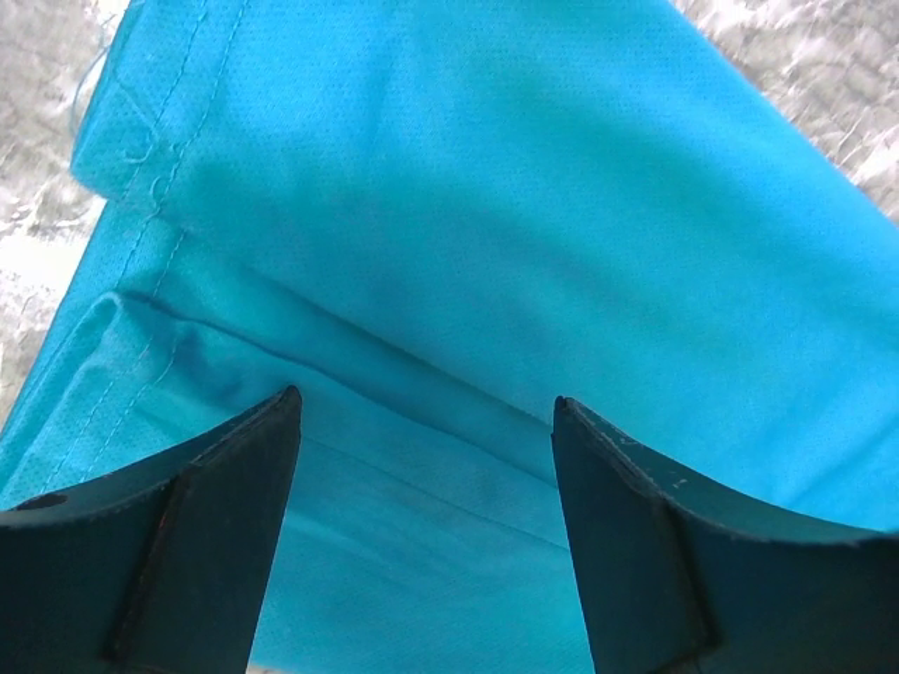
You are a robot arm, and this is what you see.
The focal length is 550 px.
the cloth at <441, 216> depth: 15.6 cm
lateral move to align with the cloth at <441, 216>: 0.4 cm to the right
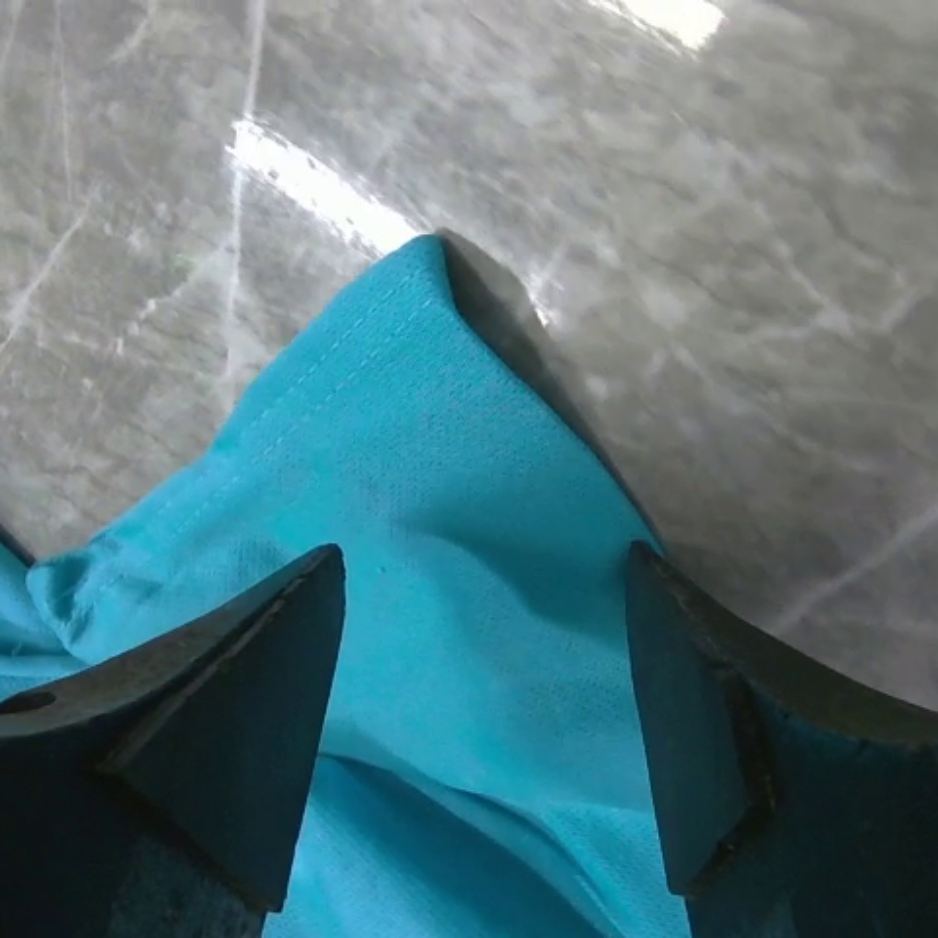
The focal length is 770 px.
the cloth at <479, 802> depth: 18.5 cm
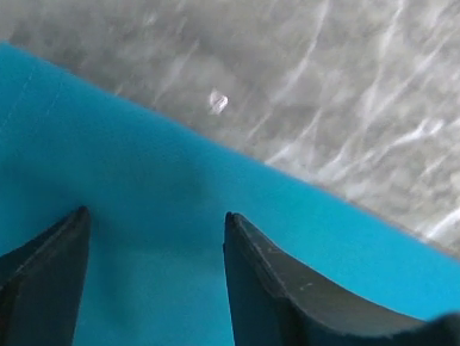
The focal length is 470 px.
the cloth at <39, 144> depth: 14.0 cm
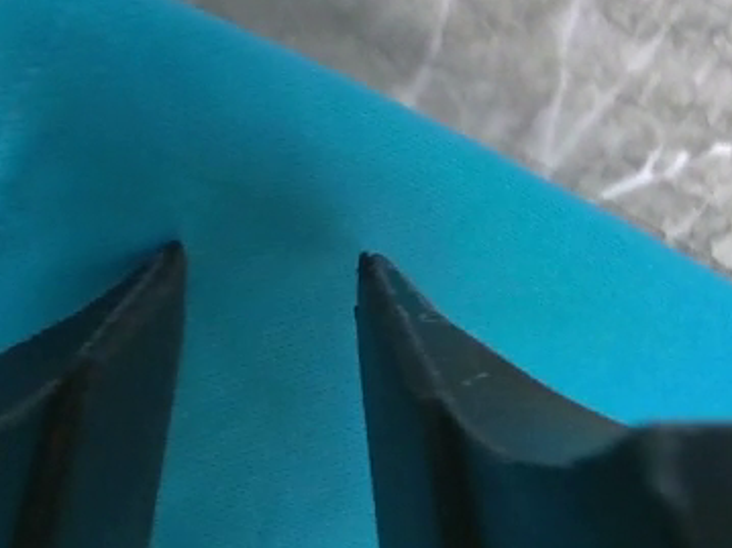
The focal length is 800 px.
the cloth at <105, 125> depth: 14.2 cm
